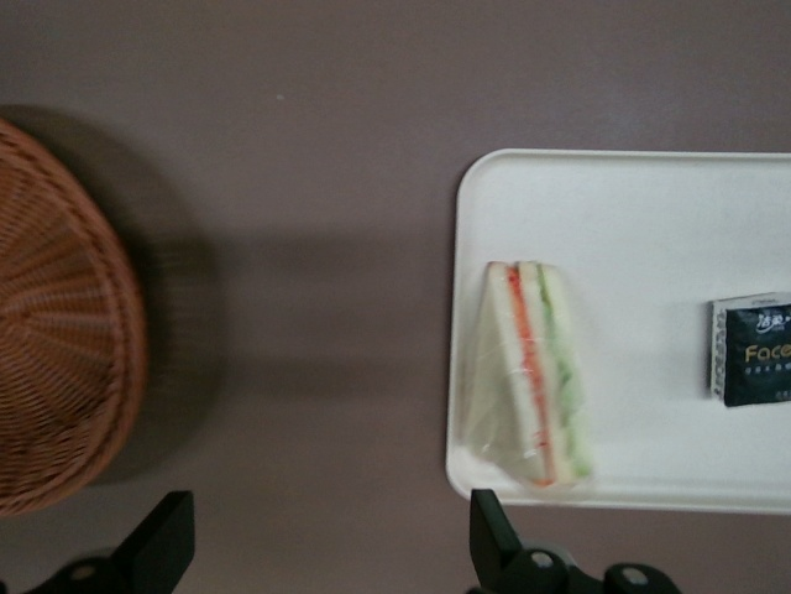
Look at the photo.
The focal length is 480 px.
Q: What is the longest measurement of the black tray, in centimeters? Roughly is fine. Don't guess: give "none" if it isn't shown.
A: none
Q: Find any tray. Give the pixel, then the depth in centimeters. Don't guess: give "none" if it isn't shown.
A: [644, 209], 33 cm
Q: Where in the image do you see the reddish-brown wicker basket, and how far from the camera (in centimeters)? Don't guess: give "none" if it isn't shown.
A: [56, 333], 36 cm
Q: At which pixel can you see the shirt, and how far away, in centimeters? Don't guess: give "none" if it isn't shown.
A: none
